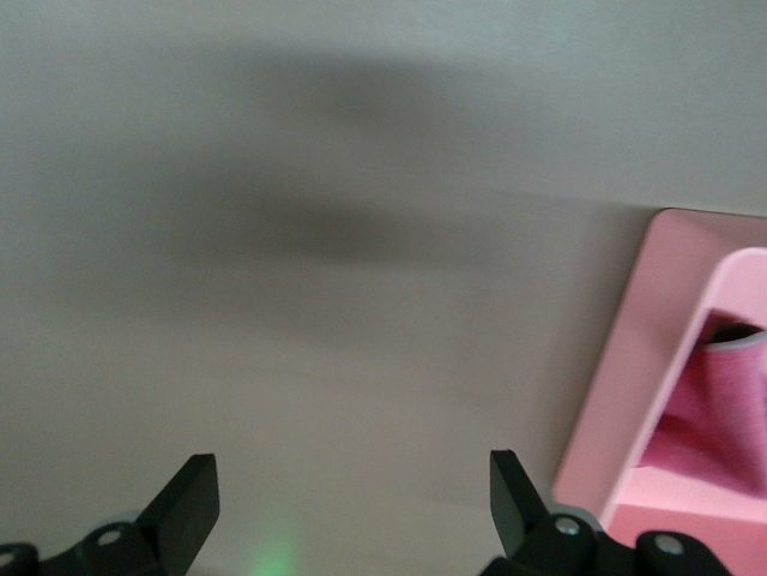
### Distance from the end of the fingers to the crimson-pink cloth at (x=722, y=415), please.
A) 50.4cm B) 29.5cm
B

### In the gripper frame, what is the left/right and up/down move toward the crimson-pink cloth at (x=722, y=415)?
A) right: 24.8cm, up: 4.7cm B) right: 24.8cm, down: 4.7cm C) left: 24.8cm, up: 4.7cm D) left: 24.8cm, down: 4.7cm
B

